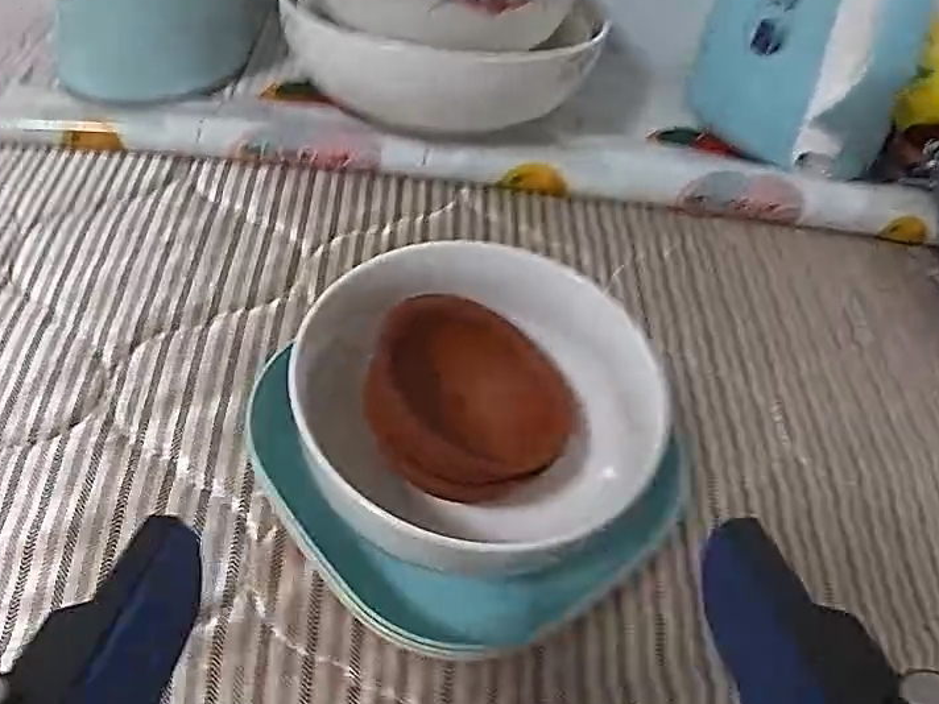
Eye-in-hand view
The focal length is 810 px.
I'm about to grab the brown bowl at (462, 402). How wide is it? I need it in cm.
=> around 7.0 centimetres
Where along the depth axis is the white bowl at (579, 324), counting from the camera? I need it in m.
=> around 0.291 metres
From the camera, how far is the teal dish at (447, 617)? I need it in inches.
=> around 9.6 inches
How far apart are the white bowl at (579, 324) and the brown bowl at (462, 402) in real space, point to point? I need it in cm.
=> around 5.3 centimetres
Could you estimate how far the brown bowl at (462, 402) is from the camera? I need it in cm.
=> around 27.4 centimetres
